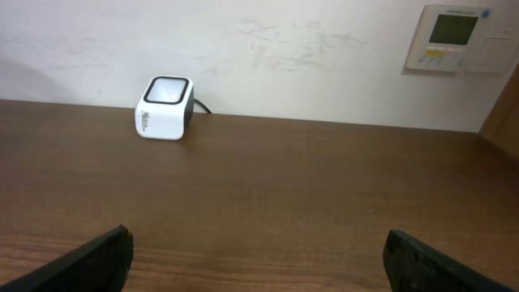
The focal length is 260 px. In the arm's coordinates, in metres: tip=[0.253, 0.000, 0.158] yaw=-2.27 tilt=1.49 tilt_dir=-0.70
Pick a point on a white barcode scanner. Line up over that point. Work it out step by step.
White barcode scanner: at (166, 102)
Spot straight below the gripper: below the image
Offset right in the image ≈ -0.166 m
Offset up in the image ≈ 0.398 m
Image right, in the arm's axes = (cos(yaw), sin(yaw)) = (cos(-2.27), sin(-2.27)) = (-0.644, -0.765)
Image up, in the arm's axes = (-sin(yaw), cos(yaw)) = (0.765, -0.644)
Move = offset right * image right + offset up * image up = -0.166 * (-0.644, -0.765) + 0.398 * (0.765, -0.644) = (0.411, -0.129) m
New position = tip + move = (0.253, 0.000) + (0.411, -0.129) = (0.664, -0.129) m
Distance to move = sqrt(0.411^2 + (-0.129)^2) = 0.431 m
Lined up before the move (within 0.02 m)? 0.431 >= 0.02, so no
